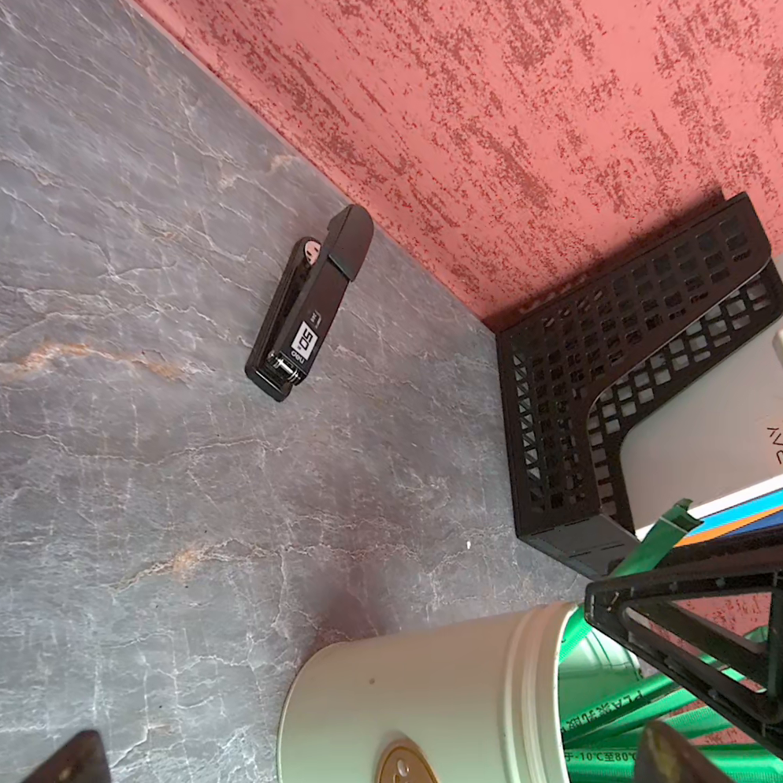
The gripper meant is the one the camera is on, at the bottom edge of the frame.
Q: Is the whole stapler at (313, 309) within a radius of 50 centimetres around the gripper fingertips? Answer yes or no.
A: Yes.
